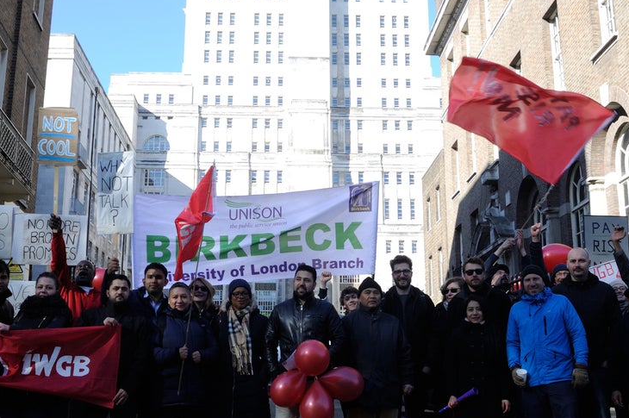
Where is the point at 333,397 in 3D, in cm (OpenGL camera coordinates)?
(16, -166, -759)

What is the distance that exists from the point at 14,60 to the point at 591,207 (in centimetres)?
1465

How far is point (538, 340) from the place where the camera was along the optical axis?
7429 mm

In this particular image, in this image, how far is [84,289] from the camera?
32.2 feet

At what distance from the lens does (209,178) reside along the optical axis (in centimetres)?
1126

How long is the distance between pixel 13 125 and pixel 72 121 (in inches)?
170

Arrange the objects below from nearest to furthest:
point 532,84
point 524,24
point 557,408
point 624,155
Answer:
point 557,408 → point 532,84 → point 624,155 → point 524,24

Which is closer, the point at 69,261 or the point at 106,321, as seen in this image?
the point at 106,321

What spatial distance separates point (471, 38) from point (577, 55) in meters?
10.3

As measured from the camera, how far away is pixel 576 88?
19064mm

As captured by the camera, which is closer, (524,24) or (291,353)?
(291,353)

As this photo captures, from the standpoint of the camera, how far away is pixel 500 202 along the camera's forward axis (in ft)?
79.2

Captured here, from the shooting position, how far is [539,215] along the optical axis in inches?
731

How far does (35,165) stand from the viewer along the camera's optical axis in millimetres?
24176

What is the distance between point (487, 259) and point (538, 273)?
55.3 ft

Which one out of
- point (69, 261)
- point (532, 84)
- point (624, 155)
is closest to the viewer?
point (532, 84)

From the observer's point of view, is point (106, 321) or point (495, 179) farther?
point (495, 179)

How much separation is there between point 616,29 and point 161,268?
1238 centimetres

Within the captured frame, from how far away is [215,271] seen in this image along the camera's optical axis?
11.3 metres

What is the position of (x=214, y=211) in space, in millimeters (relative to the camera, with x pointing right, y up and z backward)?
(-1339, -32, -11414)

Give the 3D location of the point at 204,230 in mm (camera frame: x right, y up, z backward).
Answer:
(-1485, -288, -11481)

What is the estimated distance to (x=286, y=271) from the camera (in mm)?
11223

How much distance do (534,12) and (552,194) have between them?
5.20 metres
